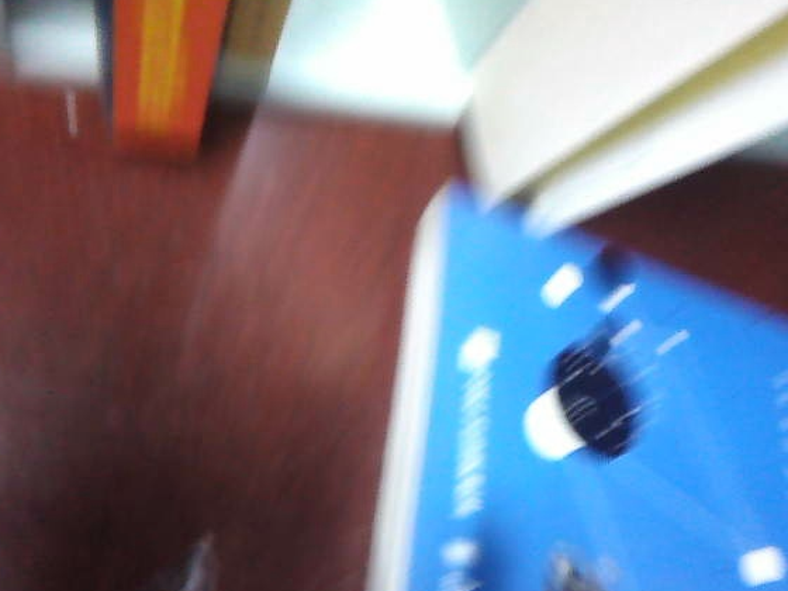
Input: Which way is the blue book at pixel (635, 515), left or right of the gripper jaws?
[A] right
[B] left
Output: A
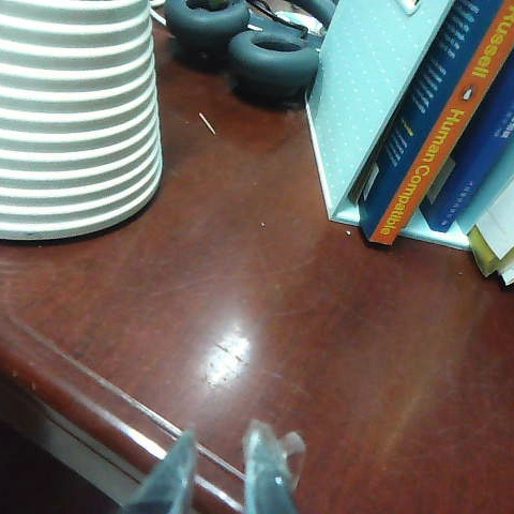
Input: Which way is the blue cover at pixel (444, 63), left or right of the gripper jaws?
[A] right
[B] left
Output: A
